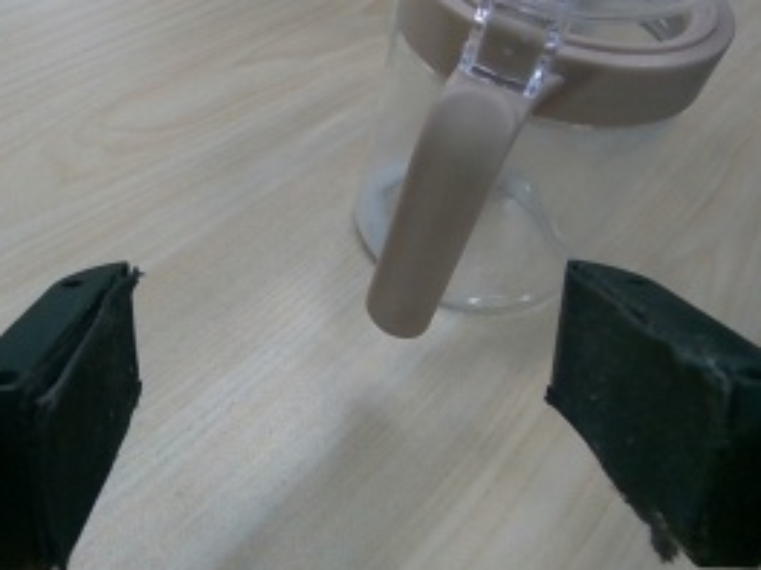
how far is the tan handle at (478, 114) from the jug at (565, 33) in real life
Use inches. A rough figure will do.
-> 1 in
